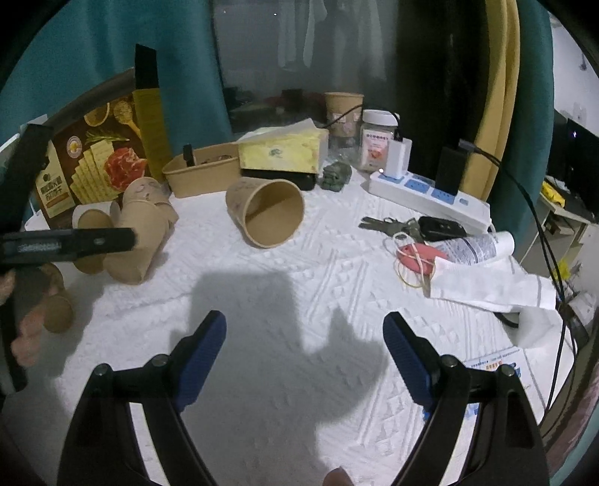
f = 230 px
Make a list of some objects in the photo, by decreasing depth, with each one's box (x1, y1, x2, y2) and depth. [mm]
1. brown paper cup: [325, 92, 364, 138]; 340 mm
2. brown cardboard tray: [162, 143, 241, 198]; 333 mm
3. clear plastic jar: [359, 110, 398, 172]; 325 mm
4. yellow tissue box: [237, 120, 328, 173]; 291 mm
5. white charger: [383, 138, 412, 179]; 283 mm
6. white power strip: [368, 172, 492, 235]; 279 mm
7. brown paper cup: [155, 202, 179, 227]; 272 mm
8. brown paper cup: [226, 177, 304, 248]; 270 mm
9. brown paper cup: [122, 177, 168, 206]; 267 mm
10. black car key: [418, 216, 467, 242]; 237 mm
11. brown paper cup: [104, 201, 169, 284]; 220 mm
12. red oval key fob: [397, 243, 448, 276]; 208 mm
13. white tube: [429, 231, 515, 265]; 196 mm

